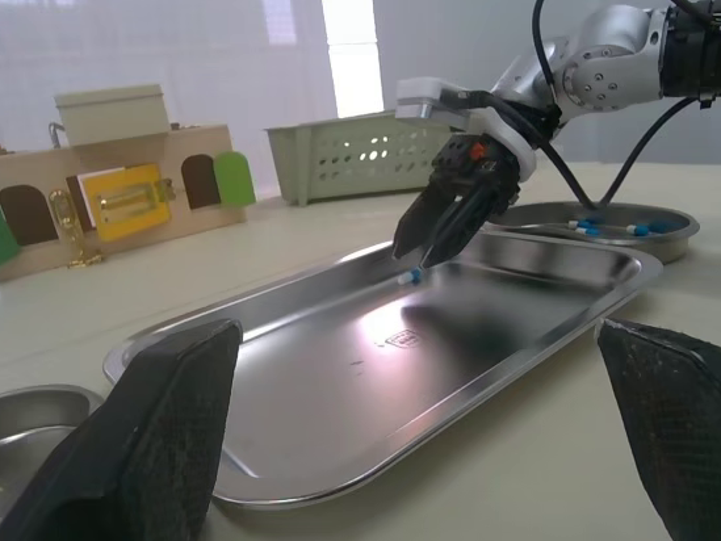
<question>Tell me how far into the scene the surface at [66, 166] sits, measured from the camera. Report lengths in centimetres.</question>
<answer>~59.3 cm</answer>
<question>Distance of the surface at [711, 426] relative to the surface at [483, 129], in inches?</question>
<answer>~12.6 in</answer>
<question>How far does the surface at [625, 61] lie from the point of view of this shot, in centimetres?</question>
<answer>~32.4 cm</answer>
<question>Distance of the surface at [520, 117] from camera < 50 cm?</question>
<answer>Yes</answer>
